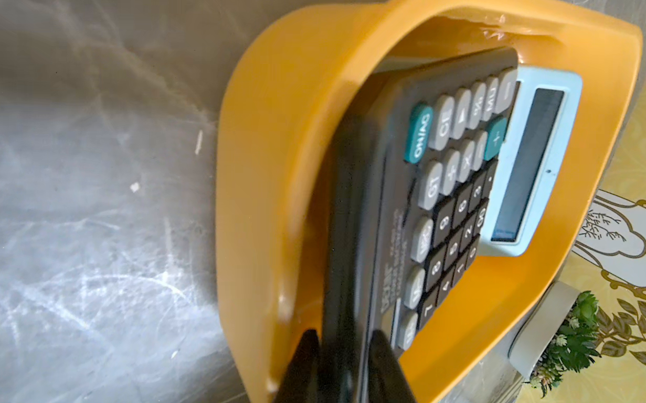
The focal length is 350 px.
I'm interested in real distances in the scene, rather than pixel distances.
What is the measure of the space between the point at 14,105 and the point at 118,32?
2.9 centimetres

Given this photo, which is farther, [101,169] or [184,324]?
[184,324]

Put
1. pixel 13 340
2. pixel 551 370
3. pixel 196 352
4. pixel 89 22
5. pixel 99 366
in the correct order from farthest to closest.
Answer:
pixel 551 370
pixel 196 352
pixel 99 366
pixel 13 340
pixel 89 22

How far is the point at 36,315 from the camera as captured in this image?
0.114 meters

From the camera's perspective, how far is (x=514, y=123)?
0.633 ft

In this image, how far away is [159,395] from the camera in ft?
0.520

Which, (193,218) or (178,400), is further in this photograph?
(178,400)

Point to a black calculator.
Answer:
(447, 182)

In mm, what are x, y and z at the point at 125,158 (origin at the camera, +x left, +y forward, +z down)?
(59, 108, -13)

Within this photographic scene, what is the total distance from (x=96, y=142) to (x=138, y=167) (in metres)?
0.013

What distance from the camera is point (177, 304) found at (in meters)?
0.144

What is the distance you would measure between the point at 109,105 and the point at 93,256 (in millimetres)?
46

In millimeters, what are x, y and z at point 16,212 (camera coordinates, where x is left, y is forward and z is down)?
(81, 98, 2)

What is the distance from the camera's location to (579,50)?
181 millimetres

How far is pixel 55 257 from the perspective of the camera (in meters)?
0.109

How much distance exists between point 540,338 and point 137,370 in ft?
1.940

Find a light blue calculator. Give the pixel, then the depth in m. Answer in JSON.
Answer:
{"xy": [536, 151], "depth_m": 0.205}

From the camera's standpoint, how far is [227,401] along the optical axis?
0.187m

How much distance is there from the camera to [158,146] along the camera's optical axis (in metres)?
0.112
